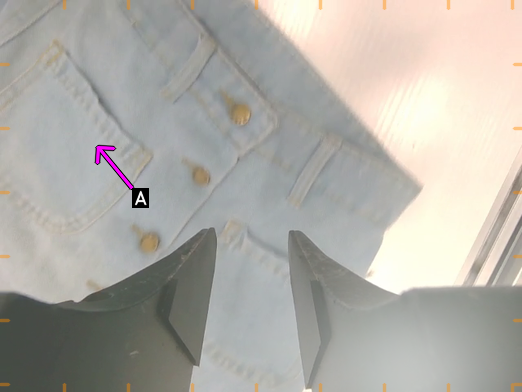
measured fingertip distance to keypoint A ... 7 inches.
